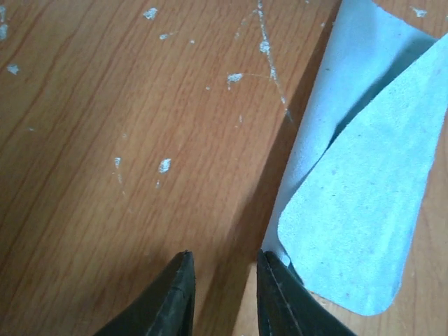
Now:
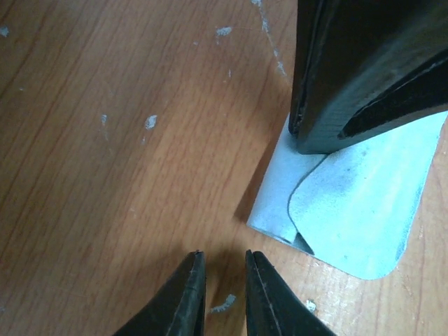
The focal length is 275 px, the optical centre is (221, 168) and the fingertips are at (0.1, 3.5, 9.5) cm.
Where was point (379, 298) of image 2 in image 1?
[378, 333]
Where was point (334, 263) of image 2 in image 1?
[337, 300]
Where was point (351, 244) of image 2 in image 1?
[352, 282]
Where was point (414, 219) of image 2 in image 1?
[406, 258]
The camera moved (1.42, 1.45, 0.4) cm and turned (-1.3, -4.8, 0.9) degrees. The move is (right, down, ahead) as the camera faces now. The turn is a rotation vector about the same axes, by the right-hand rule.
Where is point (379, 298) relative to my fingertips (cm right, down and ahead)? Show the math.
Same point in image 1: (378, 333)
Lens distortion: small
Without the rotation = (378, 333) rotated by (1.3, 4.8, -0.9) degrees = (410, 330)
Disparity in y = 330 - 298 = 32 px
Pixels from centre = 330 - 168 = 162 px
Depth = (focal length * move down - pixels from centre * move ahead) / disparity = (275 * 1.45 - 162 * 0.4) / 32 = (398.75 - 64.8) / 32 = 333.95 / 32 = 10.4 cm
Right of the camera: about 6.1 cm
Down from the camera: about 5.0 cm
From the fingertips = (right, down, depth) - fingertips = (6.1, 5.0, 10.4) - (0.1, 3.5, 9.5) = (6.0, 1.5, 0.9) cm
Would the fingertips close on that exact spot? no
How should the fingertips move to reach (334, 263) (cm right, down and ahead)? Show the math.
Same point in image 1: (337, 300)
Lens distortion: small
Without the rotation = (337, 300) rotated by (1.3, 4.8, -0.9) degrees = (366, 295)
Disparity in x = 366 - 334 = 32 px
Pixels from centre = 366 - 221 = 145 px
Depth = (focal length * move right - pixels from centre * move ahead) / disparity = (275 * 1.42 - 145 * 0.4) / 32 = (390.5 - 58) / 32 = 332.5 / 32 = 10.4 cm
Right of the camera = (x - centre x) * depth / focal length = (334 - 221) * 10.4 / 275 = 4.3 cm
Down from the camera = (y - centre y) * depth / focal length = (263 - 168) * 10.4 / 275 = 3.6 cm
From the fingertips = (right, down, depth) - fingertips = (4.3, 3.6, 10.4) - (0.1, 3.5, 9.5) = (4.2, 0.1, 0.9) cm
Would the fingertips close on that exact spot? maybe
